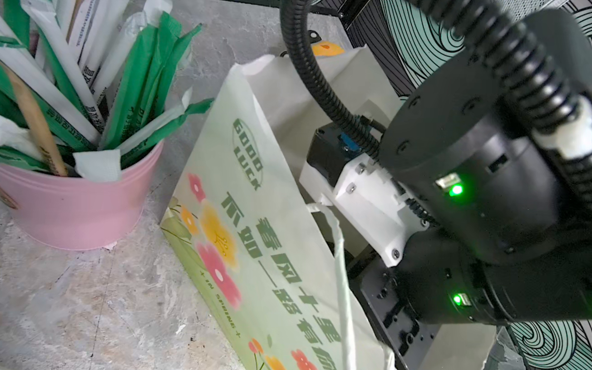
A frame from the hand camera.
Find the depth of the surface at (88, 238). 11.9 in.
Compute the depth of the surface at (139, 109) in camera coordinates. 9.6 in.
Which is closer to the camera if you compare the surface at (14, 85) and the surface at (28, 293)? The surface at (14, 85).
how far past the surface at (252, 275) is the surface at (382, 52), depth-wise 19.9 in.
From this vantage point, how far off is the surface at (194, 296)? 14.2 in.
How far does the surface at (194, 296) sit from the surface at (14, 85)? 10.3 in.
